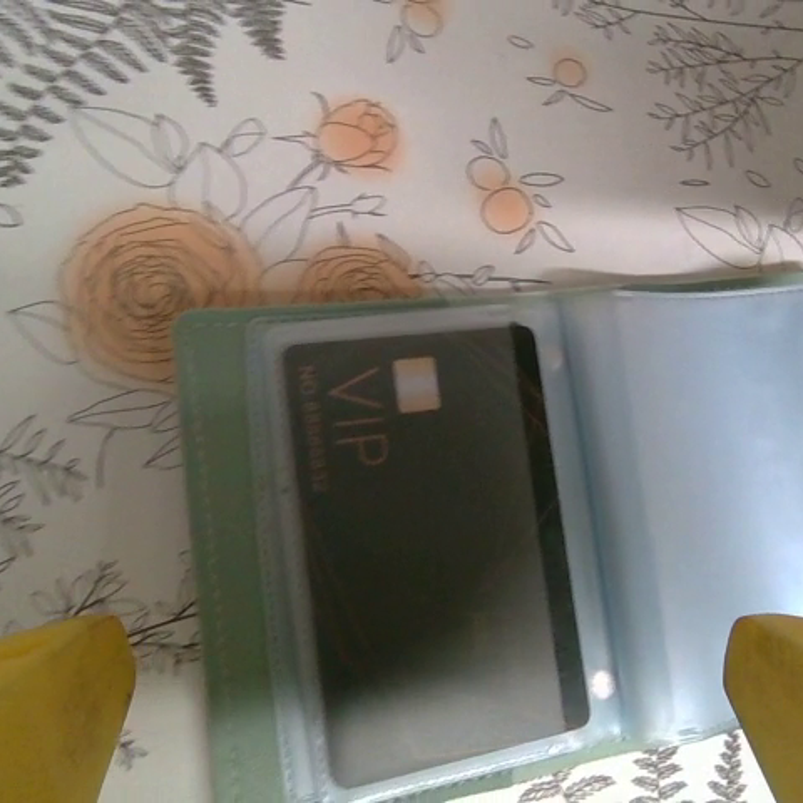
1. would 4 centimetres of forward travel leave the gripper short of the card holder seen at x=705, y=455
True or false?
true
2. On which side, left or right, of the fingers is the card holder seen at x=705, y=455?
right
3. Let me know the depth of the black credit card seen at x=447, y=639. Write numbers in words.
thirteen centimetres
